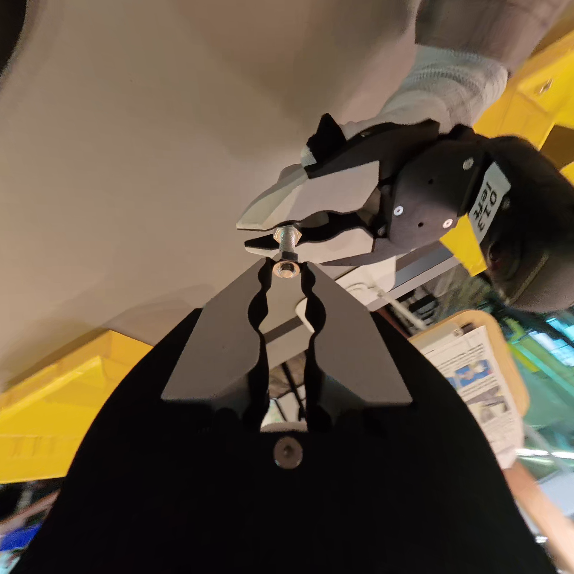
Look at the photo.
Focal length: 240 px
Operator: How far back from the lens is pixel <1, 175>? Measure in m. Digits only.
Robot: 0.183
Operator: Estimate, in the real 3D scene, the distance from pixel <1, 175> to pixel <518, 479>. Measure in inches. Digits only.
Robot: 118.8
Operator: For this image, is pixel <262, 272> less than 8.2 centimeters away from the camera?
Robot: no
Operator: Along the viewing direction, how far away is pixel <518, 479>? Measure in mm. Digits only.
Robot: 1840
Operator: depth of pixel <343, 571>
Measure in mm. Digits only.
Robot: 36
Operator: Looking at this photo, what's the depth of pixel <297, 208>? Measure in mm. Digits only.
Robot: 147
